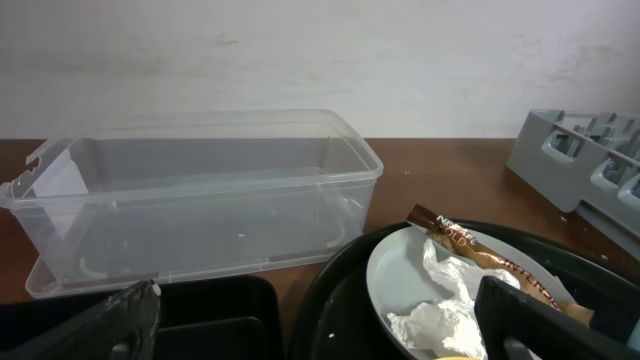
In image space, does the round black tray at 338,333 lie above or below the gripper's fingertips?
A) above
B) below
B
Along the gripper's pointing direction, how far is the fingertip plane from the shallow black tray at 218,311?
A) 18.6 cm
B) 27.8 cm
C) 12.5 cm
C
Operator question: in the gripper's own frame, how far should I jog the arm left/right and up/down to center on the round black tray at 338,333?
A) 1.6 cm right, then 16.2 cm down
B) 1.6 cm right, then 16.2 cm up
A
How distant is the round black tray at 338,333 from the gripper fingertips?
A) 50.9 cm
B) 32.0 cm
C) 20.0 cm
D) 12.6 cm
C
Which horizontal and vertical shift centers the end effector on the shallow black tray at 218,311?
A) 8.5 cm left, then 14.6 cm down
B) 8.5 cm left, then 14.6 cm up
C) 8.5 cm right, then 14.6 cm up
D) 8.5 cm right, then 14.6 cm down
A
